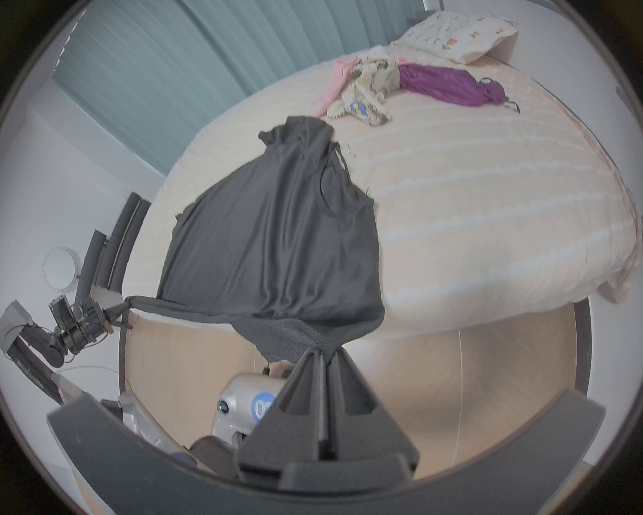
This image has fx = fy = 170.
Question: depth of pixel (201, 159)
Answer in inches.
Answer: 26.1 in

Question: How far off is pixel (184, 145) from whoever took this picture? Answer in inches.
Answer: 58.9 in

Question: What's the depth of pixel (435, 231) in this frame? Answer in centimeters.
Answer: 19.5 cm

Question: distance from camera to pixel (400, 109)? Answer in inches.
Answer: 12.0 in

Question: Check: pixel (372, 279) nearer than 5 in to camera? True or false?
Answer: false

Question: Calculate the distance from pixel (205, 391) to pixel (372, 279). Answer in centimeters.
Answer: 113.9 cm

